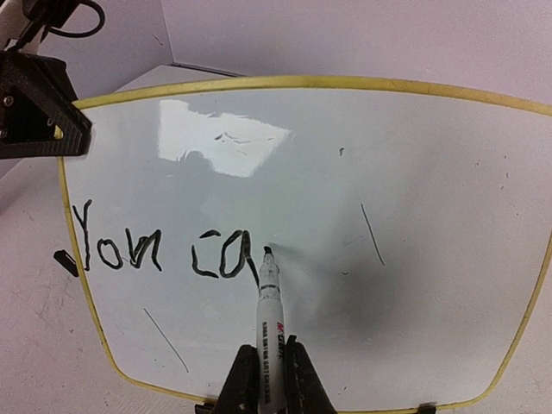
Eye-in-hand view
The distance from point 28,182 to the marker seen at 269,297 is 53 cm.
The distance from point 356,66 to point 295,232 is 44 cm.
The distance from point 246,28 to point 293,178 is 55 cm.
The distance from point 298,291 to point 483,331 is 11 cm.
